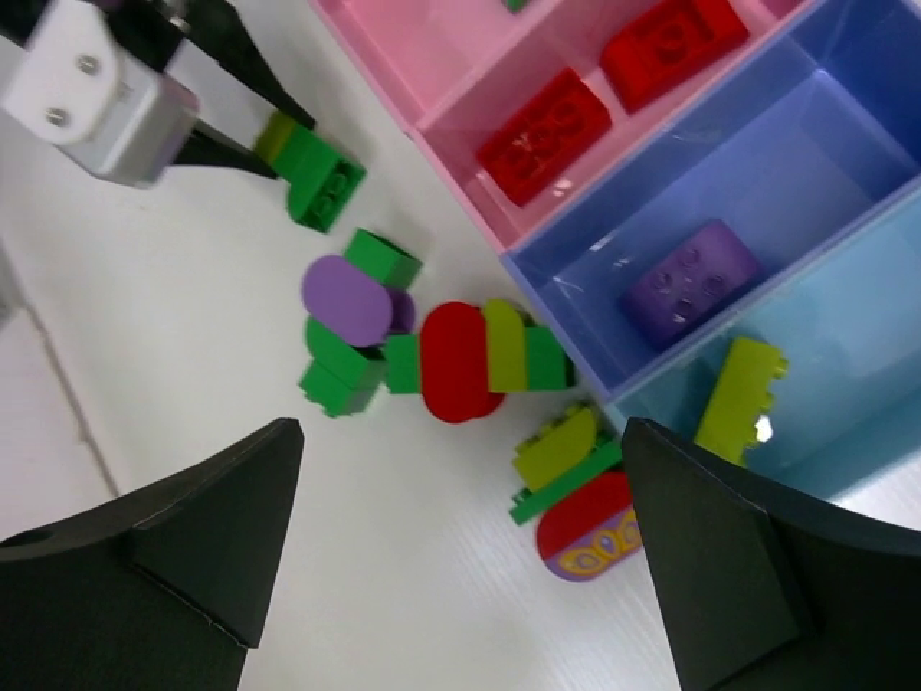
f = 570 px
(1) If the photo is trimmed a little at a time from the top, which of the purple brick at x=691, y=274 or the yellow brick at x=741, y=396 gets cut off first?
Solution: the purple brick
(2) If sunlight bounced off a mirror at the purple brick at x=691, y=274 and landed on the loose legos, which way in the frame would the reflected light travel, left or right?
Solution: left
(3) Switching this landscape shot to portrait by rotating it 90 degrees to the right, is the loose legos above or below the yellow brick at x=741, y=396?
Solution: above
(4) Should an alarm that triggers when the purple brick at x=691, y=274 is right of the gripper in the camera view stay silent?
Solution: no
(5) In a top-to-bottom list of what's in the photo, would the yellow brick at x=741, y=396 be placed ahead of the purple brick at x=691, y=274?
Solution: no
